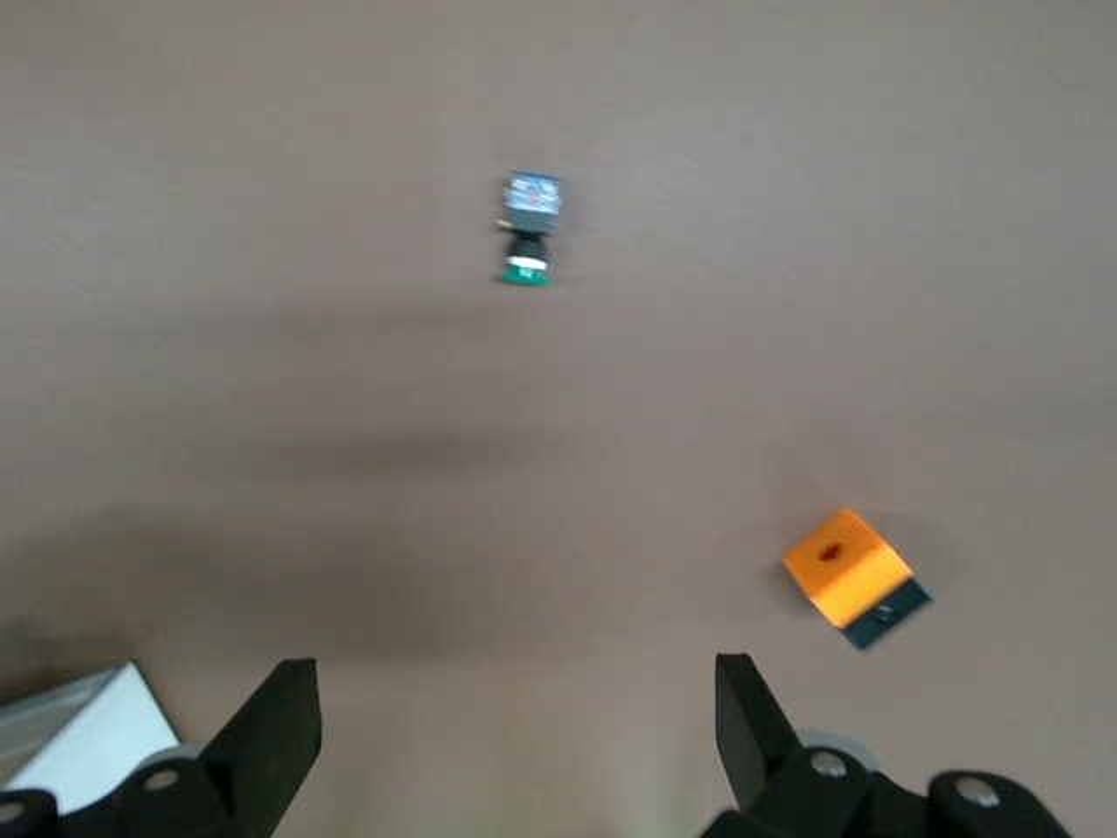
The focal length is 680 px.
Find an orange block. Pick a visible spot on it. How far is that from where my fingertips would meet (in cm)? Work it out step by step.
Where the fingertips would meet: pixel (518, 667), depth ≈ 16.4 cm
Orange block: pixel (843, 566), depth ≈ 52.5 cm
Forward = object depth − fingertip depth = 52.5 − 16.4 = 36.1 cm
Right of the fingertips ≈ 23.0 cm
Down from the fingertips ≈ 5.3 cm
Distance = √(forward² + right² + down²) = √(36.1² + 23.0² + 5.3²) = 43.1 cm
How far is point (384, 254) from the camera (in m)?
0.520
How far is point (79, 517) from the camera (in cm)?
57.1
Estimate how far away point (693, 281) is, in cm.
52.9
